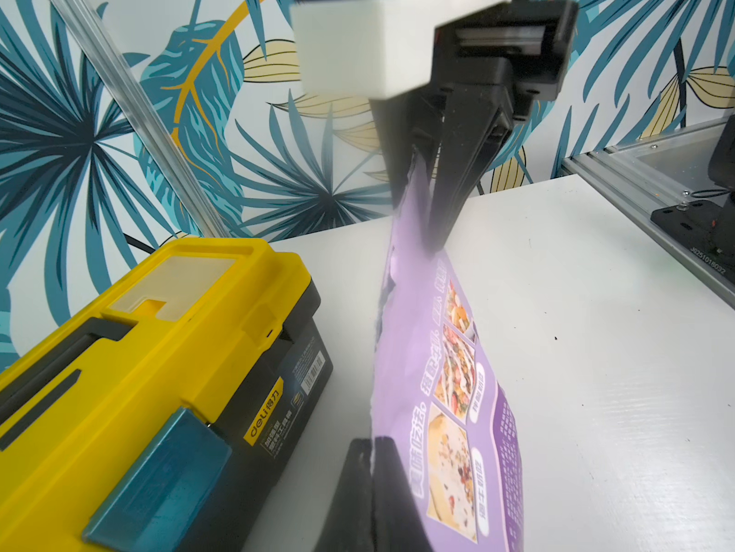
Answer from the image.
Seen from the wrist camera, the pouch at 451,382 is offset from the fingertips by thirty-nine millimetres right.
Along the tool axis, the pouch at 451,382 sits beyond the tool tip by forty-eight millimetres.
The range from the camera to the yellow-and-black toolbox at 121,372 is one hundred ninety-five millimetres.
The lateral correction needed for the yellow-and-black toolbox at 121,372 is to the left.
